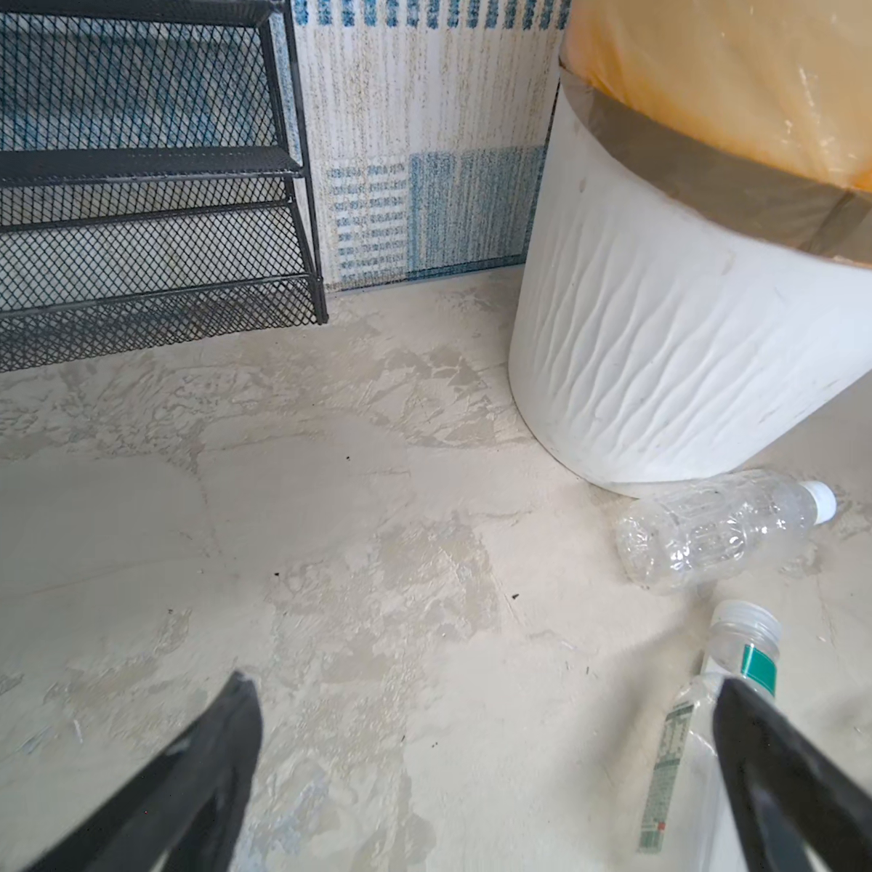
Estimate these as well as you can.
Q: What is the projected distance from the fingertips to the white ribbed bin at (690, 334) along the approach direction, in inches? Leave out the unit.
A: 6.7
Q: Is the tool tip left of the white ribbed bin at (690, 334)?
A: yes
